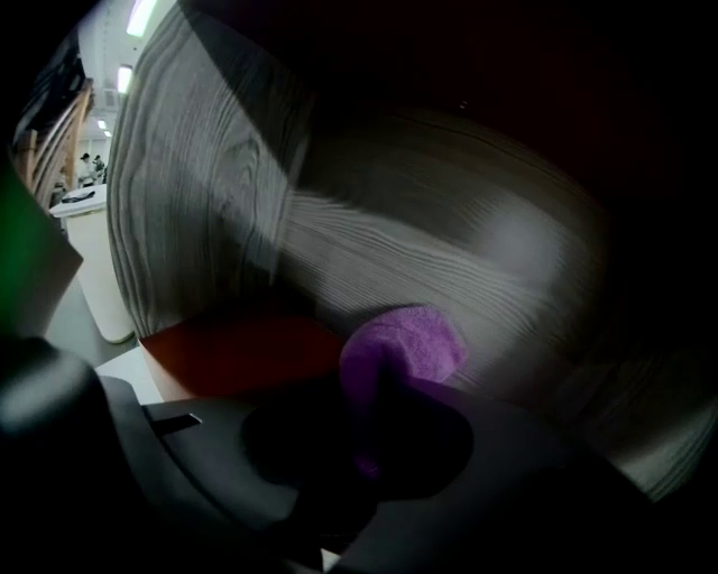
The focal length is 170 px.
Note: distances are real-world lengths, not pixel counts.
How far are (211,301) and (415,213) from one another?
0.583 feet

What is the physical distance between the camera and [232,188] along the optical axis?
0.10 m

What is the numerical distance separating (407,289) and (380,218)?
2.26 inches

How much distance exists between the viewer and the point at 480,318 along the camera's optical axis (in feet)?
0.35

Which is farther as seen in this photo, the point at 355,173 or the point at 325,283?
the point at 325,283

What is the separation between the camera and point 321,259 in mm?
151

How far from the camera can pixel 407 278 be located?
0.12m

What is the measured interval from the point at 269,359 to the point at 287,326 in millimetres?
39

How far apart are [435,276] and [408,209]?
2.02 inches

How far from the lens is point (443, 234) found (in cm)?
10.5

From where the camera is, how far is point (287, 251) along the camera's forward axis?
0.17 meters

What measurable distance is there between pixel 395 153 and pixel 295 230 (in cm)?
11.2

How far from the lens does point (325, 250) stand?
147mm

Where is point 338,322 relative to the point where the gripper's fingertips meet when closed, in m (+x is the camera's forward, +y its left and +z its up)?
(0.052, 0.014, 0.019)

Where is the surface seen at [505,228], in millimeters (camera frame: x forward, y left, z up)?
(88, -95, 38)

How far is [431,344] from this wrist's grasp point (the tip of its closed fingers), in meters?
0.06

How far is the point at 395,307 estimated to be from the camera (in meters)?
0.13

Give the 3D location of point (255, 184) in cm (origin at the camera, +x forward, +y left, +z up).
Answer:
(10.9, 8.2, 8.1)

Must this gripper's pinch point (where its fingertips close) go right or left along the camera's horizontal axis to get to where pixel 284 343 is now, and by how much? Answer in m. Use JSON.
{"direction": "left", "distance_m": 0.054}

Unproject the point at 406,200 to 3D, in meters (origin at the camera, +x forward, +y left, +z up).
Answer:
(0.109, -0.033, 0.061)

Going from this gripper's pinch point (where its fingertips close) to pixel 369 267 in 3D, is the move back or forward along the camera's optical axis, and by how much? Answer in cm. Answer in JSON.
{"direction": "forward", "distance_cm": 2.7}

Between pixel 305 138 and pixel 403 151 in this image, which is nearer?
pixel 403 151

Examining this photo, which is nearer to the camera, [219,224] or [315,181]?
[219,224]

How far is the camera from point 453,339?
0.400 feet

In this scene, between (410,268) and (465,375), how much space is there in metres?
0.10
